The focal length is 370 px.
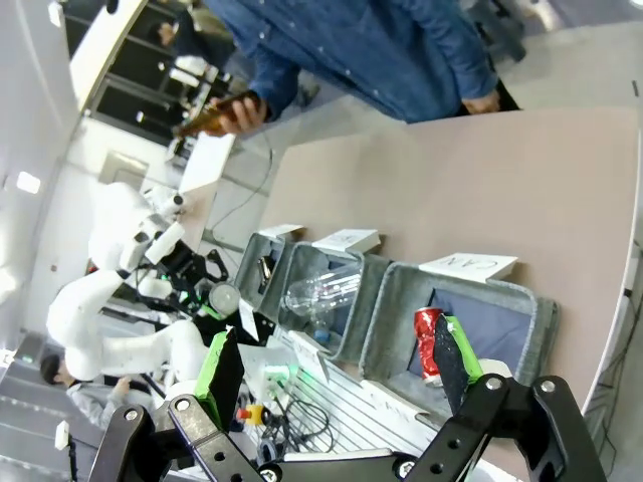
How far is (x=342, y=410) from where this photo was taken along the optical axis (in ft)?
2.962

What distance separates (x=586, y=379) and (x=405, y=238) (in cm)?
48.3

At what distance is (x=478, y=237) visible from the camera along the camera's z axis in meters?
0.621

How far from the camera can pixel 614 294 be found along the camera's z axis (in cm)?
36.8

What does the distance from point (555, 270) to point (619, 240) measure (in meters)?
0.114

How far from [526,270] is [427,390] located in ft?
0.849

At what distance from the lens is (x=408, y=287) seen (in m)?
0.657

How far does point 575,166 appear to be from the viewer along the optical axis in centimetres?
48.2

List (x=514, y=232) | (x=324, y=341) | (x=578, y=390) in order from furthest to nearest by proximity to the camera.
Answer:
(x=324, y=341), (x=514, y=232), (x=578, y=390)

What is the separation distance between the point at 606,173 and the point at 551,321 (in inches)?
9.96

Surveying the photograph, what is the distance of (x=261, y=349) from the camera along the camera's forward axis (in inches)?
45.86

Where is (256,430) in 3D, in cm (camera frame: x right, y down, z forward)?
(-20.6, 63.4, 118.6)

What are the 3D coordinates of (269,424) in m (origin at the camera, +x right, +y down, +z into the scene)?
(-0.150, 0.578, 1.130)

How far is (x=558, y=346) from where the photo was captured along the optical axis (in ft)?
1.393

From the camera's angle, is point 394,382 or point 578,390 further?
point 394,382

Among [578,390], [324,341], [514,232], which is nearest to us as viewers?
[578,390]

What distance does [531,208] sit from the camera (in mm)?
538

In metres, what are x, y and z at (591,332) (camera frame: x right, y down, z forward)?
(0.371, 0.109, 0.384)

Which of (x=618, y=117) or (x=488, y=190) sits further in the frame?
(x=488, y=190)

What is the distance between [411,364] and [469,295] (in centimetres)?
16.8

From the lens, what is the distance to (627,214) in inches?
15.17

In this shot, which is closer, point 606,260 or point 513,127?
point 606,260

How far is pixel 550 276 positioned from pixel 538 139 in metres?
0.266
